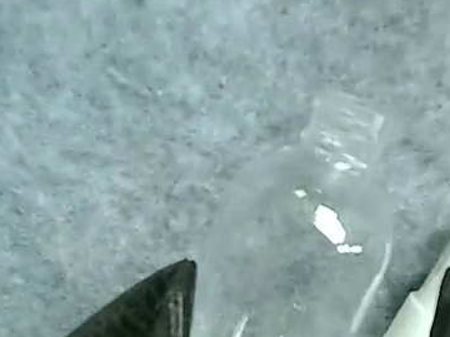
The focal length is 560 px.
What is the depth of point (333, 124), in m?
0.147
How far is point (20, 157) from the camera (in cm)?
14.7
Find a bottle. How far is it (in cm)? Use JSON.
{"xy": [296, 251], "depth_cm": 15.7}
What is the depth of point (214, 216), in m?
0.153
